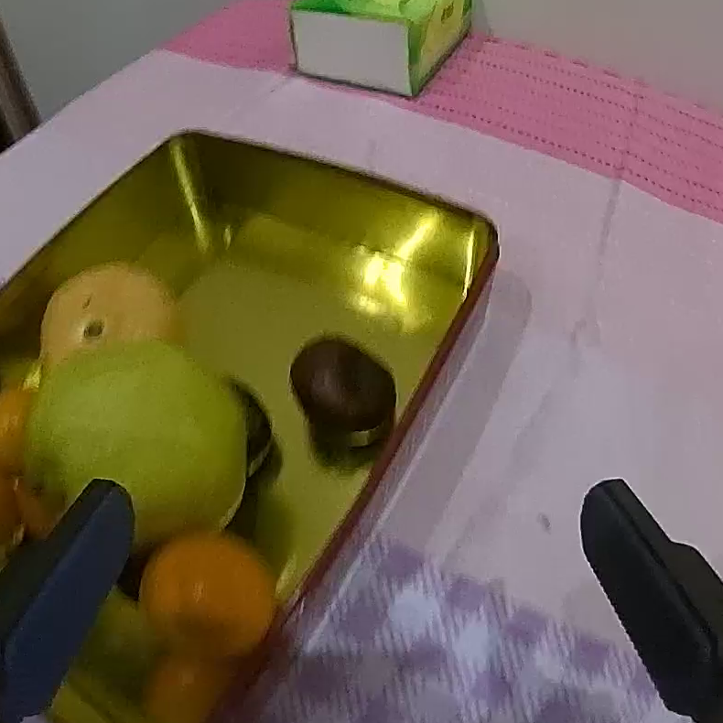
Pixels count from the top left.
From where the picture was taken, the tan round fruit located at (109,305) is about 20.2 centimeters away.
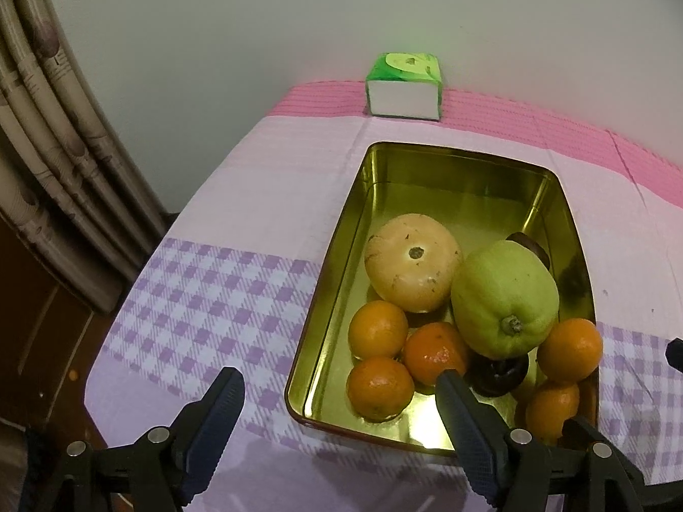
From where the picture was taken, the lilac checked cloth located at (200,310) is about 24.2 centimeters away.
